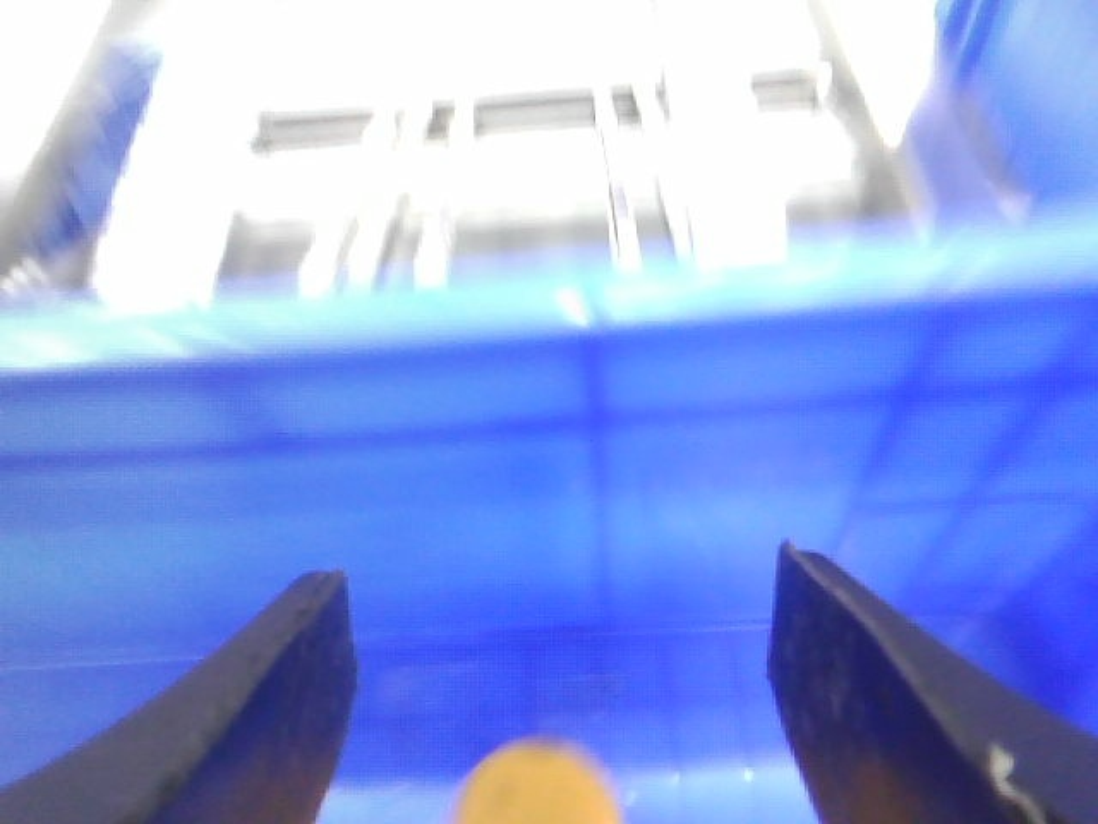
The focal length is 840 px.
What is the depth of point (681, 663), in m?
0.280
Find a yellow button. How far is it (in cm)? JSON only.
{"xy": [536, 780], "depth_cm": 19.1}
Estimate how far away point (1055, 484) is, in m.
0.215
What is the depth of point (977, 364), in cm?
17.4
